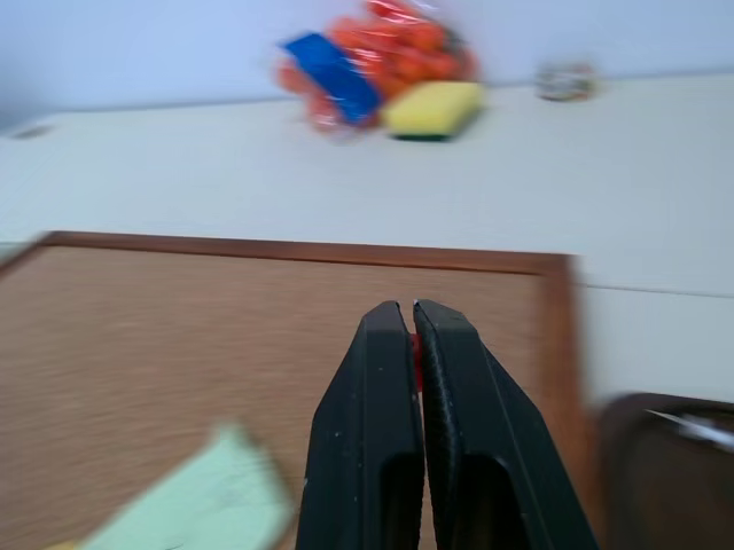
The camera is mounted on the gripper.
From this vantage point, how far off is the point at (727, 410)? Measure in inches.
It's 5.9 inches away.
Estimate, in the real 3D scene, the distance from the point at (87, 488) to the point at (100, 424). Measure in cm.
Just about 2.9 centimetres.
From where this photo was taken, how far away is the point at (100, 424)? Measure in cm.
Somewhere near 18.6 centimetres.
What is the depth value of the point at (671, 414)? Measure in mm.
153 millimetres or so.
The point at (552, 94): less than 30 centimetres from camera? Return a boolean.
False
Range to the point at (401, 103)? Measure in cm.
42.0 centimetres or so.
